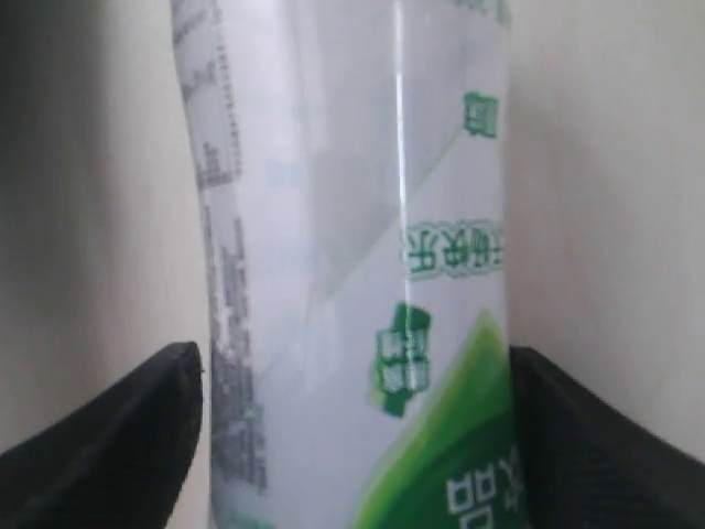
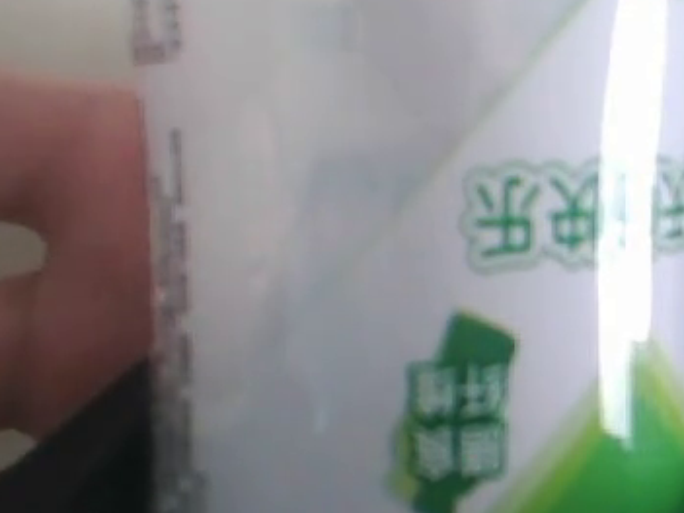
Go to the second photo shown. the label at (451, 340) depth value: 3.0 in
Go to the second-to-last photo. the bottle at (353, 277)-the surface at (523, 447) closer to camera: the bottle at (353, 277)
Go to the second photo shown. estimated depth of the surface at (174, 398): 3.6 in
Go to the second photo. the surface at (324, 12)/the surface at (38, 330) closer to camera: the surface at (324, 12)
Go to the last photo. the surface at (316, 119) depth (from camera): 3.0 in
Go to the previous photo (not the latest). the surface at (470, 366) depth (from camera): 3.2 in
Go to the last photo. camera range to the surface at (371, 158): 3.0 in
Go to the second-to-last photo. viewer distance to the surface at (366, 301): 3.1 in
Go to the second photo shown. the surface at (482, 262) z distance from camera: 3.0 in
